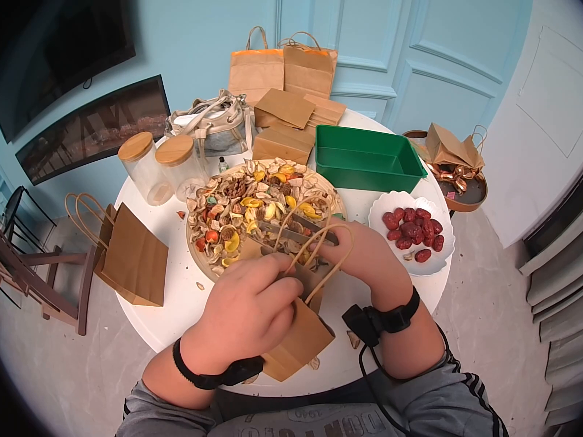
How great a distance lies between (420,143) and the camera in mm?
821

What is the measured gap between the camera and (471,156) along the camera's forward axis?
664mm

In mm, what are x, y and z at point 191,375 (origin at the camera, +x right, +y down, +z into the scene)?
(-115, 177, 187)

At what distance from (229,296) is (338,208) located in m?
0.283

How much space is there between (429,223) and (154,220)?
1.903ft

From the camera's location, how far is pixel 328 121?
0.604 meters

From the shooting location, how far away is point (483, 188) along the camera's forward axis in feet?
2.353

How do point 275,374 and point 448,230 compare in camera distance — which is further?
point 448,230

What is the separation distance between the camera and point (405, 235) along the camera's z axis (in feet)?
1.243

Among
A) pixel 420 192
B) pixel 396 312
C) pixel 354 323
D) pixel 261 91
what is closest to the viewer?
pixel 396 312

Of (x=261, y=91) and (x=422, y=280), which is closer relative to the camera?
(x=422, y=280)

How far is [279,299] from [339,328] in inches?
7.86

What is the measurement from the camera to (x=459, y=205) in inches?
25.63

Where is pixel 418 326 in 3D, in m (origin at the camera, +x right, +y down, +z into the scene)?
(0.167, 0.149, 0.240)

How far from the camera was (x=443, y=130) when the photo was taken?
0.715 metres

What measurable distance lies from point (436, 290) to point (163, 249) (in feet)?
1.754

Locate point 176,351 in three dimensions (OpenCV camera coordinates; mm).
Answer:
(-134, 154, 201)

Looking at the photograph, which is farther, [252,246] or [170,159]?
[170,159]

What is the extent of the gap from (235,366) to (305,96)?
732 millimetres

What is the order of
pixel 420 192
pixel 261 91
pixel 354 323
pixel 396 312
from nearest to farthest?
pixel 396 312 → pixel 354 323 → pixel 420 192 → pixel 261 91

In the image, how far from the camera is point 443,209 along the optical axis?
0.461m

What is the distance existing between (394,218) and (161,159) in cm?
46.4

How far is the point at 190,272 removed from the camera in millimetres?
372
